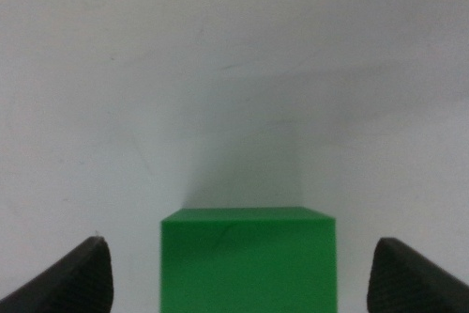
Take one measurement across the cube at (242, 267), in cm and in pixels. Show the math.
Actual span ≈ 4.9 cm
Edge pixels: (160, 267), (336, 267)
Span in pixels = 336 − 160 = 176 px
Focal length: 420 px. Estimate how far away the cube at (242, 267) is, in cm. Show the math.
Depth = focal length × actual span ÷ span in pixels = 420 × 4.9 ÷ 176 = 11.7 cm
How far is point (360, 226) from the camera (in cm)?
16.3
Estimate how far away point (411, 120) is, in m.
0.167
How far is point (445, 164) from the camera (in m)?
0.166
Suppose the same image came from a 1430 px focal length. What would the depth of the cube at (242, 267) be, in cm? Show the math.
Depth = focal length × actual span ÷ span in pixels = 1430 × 4.9 ÷ 176 = 39.8 cm
